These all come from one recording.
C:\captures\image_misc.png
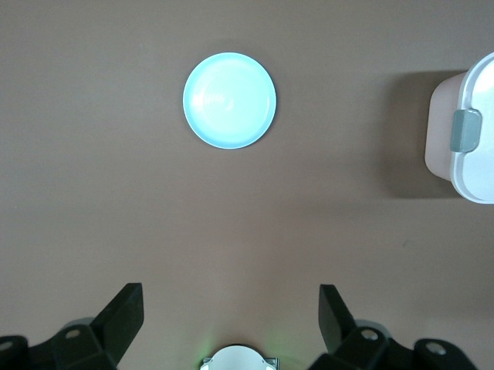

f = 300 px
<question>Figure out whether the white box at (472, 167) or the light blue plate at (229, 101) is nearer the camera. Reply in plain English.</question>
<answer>The white box is nearer.</answer>
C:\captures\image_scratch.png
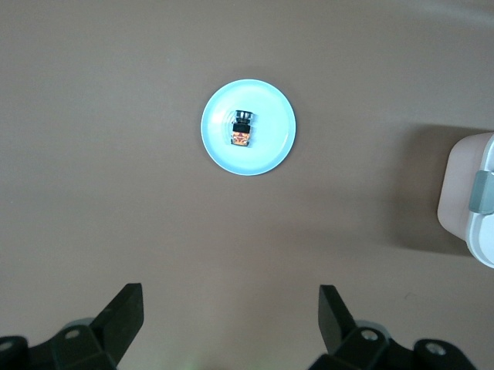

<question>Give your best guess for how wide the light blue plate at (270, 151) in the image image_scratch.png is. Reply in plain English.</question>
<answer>0.187 m</answer>
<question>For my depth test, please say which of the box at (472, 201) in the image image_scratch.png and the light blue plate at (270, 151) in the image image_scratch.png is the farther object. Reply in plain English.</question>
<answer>Looks like the light blue plate.</answer>
